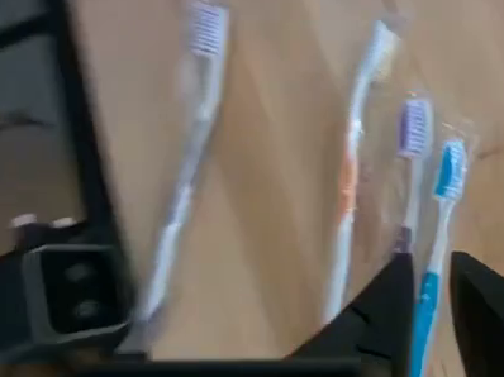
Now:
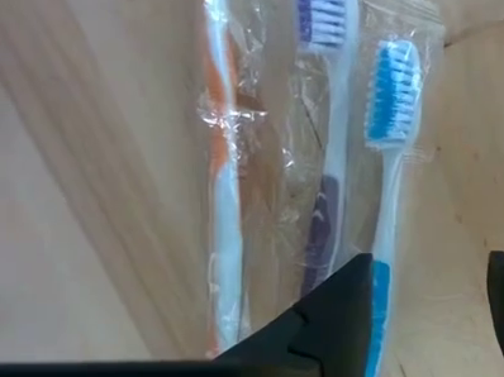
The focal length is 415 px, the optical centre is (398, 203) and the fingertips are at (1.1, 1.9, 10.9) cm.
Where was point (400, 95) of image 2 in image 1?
[454, 170]
